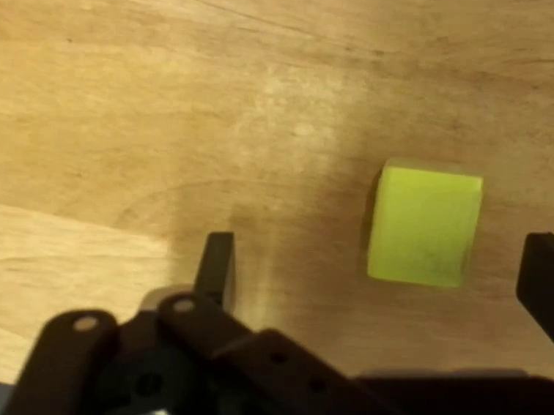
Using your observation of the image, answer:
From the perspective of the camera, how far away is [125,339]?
4.36 inches

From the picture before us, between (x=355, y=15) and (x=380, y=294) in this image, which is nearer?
(x=355, y=15)

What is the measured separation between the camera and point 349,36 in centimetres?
17.2

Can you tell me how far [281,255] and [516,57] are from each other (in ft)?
0.330

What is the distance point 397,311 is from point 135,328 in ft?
0.350

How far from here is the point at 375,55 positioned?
6.79 inches

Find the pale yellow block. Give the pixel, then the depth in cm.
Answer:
(424, 227), 15.4 cm

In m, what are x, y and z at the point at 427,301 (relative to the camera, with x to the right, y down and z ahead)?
(0.053, 0.034, 0.189)

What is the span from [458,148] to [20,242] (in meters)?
0.157

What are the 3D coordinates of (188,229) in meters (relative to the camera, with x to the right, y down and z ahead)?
(-0.031, 0.008, 0.190)

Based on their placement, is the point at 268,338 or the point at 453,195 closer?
the point at 268,338

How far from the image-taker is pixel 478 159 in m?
0.177

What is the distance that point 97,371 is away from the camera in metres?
0.097

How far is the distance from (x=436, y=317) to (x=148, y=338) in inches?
4.55

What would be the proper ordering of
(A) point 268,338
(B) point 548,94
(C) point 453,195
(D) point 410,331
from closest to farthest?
1. (A) point 268,338
2. (C) point 453,195
3. (B) point 548,94
4. (D) point 410,331

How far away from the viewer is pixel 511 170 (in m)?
0.177

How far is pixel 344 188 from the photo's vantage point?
0.599 ft

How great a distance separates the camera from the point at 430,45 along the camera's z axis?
170mm
